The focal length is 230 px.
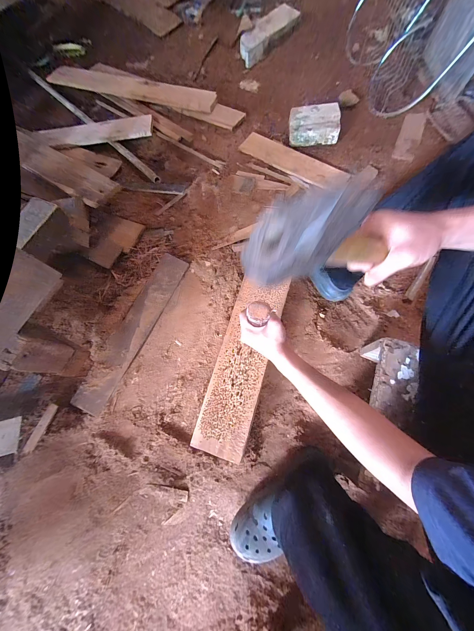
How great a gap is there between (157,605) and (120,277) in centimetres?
80.2

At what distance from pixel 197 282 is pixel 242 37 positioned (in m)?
1.187

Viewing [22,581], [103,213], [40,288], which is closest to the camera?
[40,288]

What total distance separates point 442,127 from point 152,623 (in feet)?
5.473

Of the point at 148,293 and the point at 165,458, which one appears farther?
the point at 148,293

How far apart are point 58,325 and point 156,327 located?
0.283 m

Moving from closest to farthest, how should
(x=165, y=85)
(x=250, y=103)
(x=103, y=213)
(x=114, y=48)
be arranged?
1. (x=103, y=213)
2. (x=165, y=85)
3. (x=250, y=103)
4. (x=114, y=48)

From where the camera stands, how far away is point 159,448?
1.876ft

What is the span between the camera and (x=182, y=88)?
94.5 centimetres

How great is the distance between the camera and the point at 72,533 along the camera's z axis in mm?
527

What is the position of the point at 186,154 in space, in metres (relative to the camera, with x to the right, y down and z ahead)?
(-0.198, -0.629, 0.889)

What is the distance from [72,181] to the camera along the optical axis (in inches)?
29.71

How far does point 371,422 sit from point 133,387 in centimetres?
54.9

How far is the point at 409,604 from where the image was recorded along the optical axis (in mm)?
286

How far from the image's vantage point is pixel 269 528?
449 mm

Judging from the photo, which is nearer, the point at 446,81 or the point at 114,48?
the point at 446,81

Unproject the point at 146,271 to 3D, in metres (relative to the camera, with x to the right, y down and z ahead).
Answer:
(-0.277, -0.136, 0.700)

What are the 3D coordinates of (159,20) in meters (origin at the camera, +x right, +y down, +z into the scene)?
(-0.385, -1.468, 1.131)

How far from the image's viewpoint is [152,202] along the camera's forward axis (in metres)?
0.815

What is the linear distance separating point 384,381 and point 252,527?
0.396 meters

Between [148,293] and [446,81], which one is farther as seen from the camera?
[446,81]

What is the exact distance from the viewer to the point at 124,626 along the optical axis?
0.485m

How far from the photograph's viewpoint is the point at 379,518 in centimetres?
39.9
